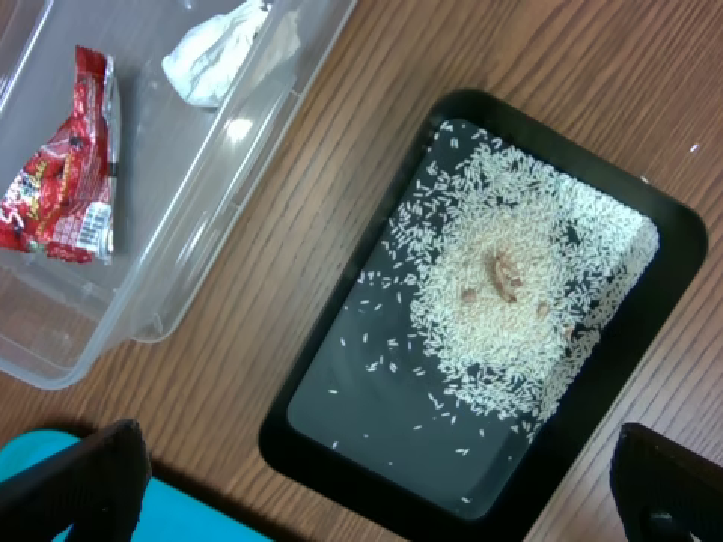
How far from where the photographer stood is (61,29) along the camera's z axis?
0.328m

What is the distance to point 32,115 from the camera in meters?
0.336

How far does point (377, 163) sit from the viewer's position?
0.329 meters

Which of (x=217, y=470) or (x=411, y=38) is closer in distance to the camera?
(x=411, y=38)

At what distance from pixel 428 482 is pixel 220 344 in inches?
7.17

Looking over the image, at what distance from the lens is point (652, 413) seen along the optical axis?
339 millimetres

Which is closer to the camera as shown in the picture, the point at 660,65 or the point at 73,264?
the point at 660,65

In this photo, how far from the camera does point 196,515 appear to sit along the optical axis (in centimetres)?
37.1

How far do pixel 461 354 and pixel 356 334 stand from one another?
0.075 metres

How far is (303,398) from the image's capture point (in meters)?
0.353

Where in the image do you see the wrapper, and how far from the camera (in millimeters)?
(50, 166), 301 millimeters

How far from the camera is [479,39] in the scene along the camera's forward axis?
0.314 metres

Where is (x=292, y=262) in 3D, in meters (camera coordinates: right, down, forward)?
(-0.047, -0.006, 0.343)

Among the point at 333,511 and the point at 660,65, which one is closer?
the point at 660,65

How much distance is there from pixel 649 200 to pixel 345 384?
0.235m

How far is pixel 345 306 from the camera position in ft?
1.119

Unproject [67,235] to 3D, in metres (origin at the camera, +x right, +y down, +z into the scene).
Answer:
(-0.191, -0.023, 0.321)

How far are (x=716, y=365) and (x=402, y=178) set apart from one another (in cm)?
25.5
